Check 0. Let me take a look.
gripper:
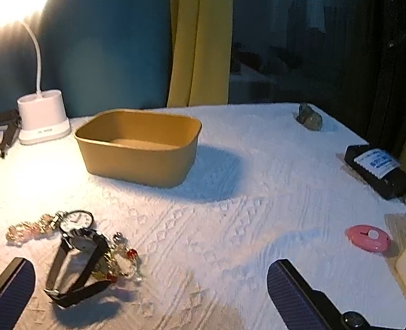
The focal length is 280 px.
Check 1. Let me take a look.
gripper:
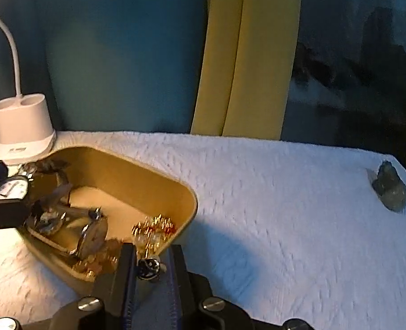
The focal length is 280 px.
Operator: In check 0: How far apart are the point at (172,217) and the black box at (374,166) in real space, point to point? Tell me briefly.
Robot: 306 mm or so.
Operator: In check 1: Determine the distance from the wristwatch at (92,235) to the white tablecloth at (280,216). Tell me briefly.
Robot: About 188 mm, straight-line.
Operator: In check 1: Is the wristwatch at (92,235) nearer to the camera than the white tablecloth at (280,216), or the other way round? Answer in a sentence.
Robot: The nearer one is the wristwatch.
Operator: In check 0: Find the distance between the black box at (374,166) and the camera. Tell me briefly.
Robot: Approximately 357 mm.
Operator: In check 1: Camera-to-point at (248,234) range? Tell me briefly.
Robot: 255 mm from the camera.
